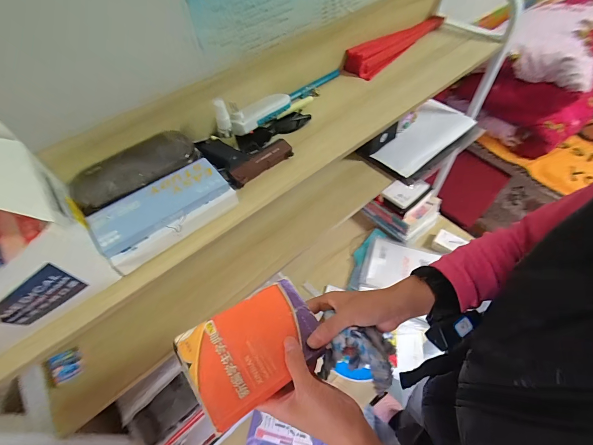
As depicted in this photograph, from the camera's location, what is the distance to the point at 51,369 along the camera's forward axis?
0.50m

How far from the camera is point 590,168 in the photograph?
1181 millimetres

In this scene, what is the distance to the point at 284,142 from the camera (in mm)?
477

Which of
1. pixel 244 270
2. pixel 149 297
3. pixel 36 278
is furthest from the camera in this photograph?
pixel 244 270

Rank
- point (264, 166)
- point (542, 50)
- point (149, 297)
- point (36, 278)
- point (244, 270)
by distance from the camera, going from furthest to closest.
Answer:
point (542, 50)
point (244, 270)
point (149, 297)
point (264, 166)
point (36, 278)

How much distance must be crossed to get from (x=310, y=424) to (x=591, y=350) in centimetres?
23.5

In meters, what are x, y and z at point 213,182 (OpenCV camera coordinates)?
(-0.114, -0.055, 0.400)

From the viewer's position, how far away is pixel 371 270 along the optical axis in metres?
0.98

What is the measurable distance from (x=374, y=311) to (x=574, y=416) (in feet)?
0.61

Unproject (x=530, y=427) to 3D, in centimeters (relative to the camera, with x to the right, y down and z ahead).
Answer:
(16.8, 14.7, 21.0)

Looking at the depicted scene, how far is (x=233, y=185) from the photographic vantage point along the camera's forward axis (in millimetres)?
450

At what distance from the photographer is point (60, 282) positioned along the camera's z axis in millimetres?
305

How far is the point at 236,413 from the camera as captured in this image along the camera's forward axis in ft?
0.92

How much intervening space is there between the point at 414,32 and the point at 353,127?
0.38m

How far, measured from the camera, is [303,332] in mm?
345

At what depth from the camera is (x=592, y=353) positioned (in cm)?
18.7

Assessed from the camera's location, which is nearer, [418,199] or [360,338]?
[360,338]

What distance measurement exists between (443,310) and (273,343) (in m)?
0.22

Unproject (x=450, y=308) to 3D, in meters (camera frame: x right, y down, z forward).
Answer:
(0.195, 0.109, 0.370)

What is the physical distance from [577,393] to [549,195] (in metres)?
1.39

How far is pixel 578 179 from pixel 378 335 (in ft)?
4.39

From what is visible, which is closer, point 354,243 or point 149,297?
point 149,297
